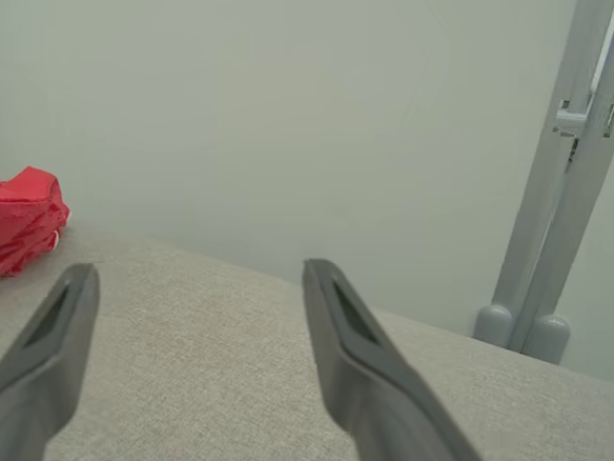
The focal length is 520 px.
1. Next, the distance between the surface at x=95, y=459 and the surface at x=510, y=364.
28.6 cm
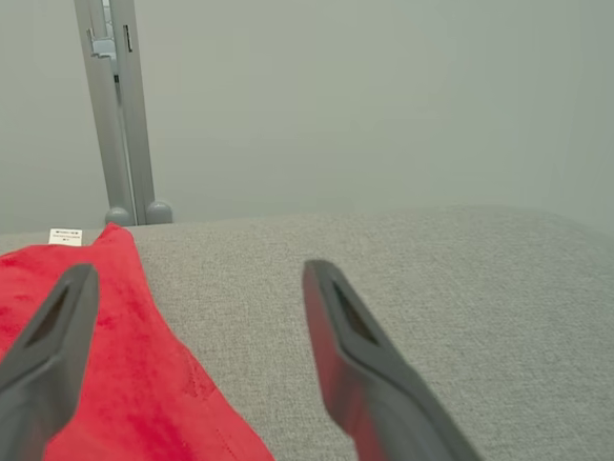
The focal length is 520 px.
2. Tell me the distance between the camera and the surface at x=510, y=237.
45.7 cm
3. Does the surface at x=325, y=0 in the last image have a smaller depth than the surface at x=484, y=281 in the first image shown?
Yes
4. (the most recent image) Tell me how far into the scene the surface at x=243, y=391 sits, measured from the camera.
26.9 cm
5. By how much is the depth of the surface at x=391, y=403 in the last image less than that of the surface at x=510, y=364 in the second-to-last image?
31.5 cm
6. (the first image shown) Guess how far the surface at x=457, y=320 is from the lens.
70.1 cm
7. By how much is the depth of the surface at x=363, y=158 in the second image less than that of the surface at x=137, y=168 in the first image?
10.3 cm
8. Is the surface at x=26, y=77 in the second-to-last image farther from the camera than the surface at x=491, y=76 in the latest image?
Yes
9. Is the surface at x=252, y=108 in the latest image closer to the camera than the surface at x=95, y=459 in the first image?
No
